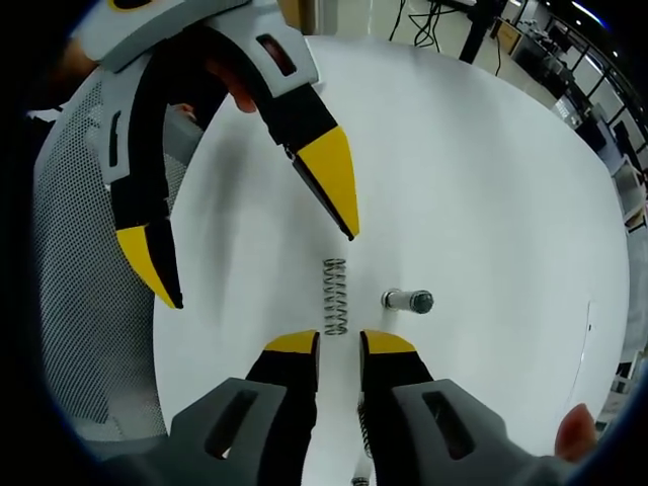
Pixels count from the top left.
### Quick one: depth of the counter seen at (486, 152)? No need to be exact.
about 181 millimeters

### What's the z-distance of the loose spring seen at (334, 296) from the camera? No need to be exact.
about 141 millimeters

### what depth is the pin seen at (407, 300) at
No need to be exact.
about 95 millimeters

### How much further away from here is the point at (508, 278) than the point at (319, 168)? No need to be exact.
about 63 millimeters

### Are the camera and the point at (186, 118) separated by more than 300 millimeters?
no

### Estimate the camera's range to the point at (332, 275). No need to be exact.
about 146 millimeters

### Less than 80 millimeters from the camera: is that where the point at (175, 127) is?
no

### If I'm looking through this camera, how far away is the point at (475, 148)? No need to be exact.
about 182 millimeters

